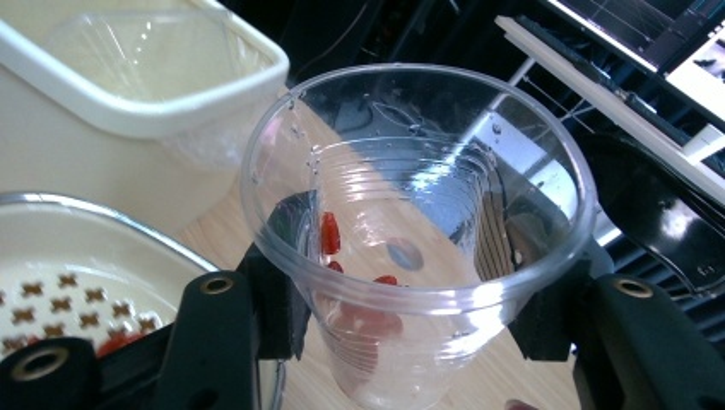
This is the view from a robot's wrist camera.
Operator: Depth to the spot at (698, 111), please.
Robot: 135.7 cm.
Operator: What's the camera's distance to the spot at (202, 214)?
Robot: 33.1 cm.
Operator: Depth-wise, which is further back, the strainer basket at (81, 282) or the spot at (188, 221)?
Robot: The spot at (188, 221).
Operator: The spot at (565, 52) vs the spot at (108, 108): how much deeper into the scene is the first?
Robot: 116.7 cm.
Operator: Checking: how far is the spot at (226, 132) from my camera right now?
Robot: 24.6 cm.
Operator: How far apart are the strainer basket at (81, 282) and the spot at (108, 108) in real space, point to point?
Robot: 8.1 cm.
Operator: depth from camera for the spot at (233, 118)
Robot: 24.7 cm.
